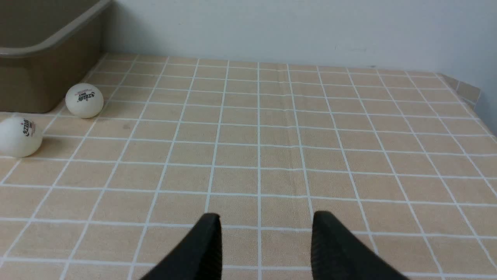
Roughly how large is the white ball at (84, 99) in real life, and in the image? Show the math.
True size ≈ 3.9 cm
Endpoints: (84, 83), (84, 118)
Size in the image = 118 - 83 = 35 px
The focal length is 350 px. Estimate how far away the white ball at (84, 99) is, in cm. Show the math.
Distance from the camera = focal length · true size / size in the image = 350 · 3.9 / 35 = 39.0 cm
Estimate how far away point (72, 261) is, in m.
0.268
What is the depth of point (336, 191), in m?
0.345
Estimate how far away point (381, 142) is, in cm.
41.6
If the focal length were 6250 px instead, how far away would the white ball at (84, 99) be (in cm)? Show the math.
Distance from the camera = focal length · true size / size in the image = 6250 · 3.9 / 35 = 696.4 cm
